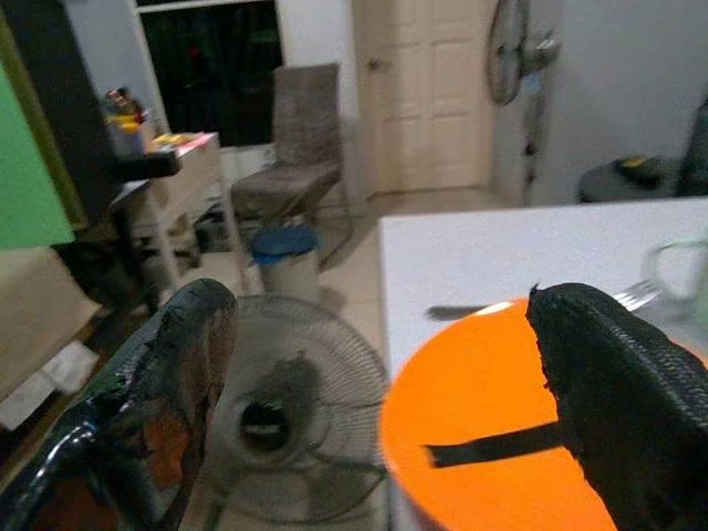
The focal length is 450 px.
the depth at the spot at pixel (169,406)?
6.6 centimeters
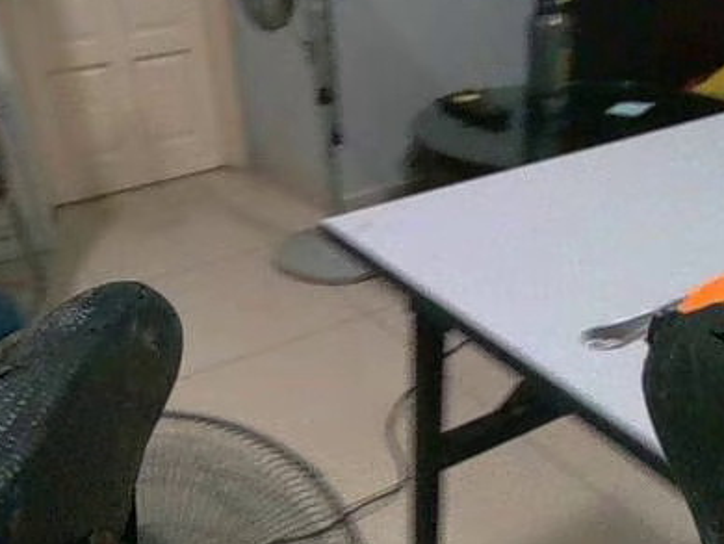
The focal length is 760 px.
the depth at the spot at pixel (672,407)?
9.1 centimeters
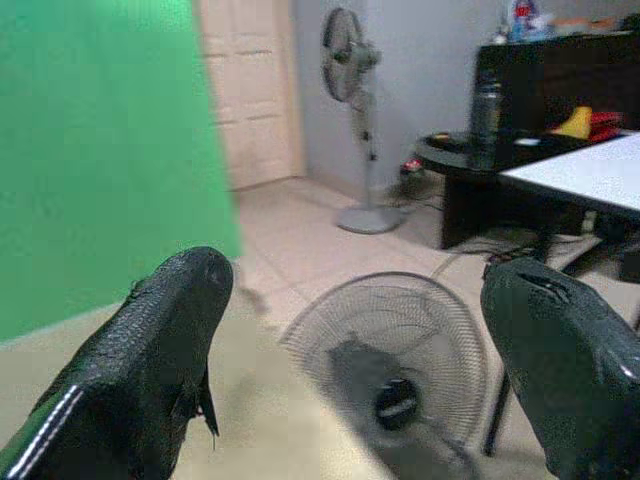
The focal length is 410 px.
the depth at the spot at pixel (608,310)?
6.9 centimeters
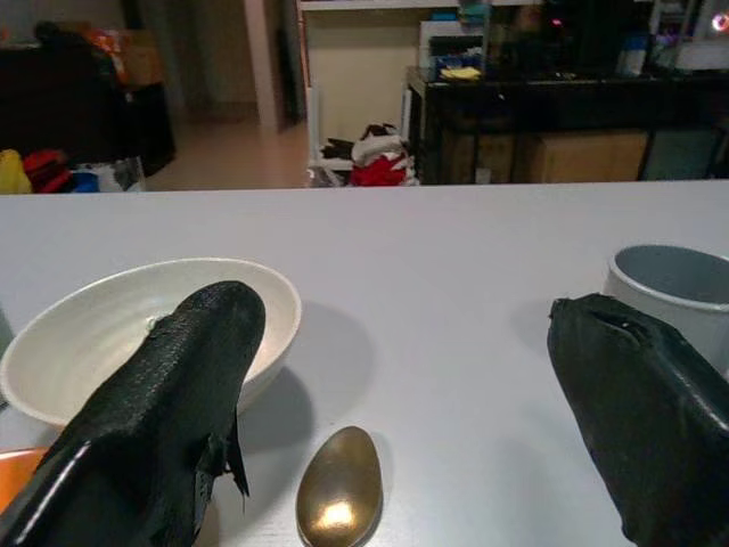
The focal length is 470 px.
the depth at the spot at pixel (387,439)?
28.0 centimeters
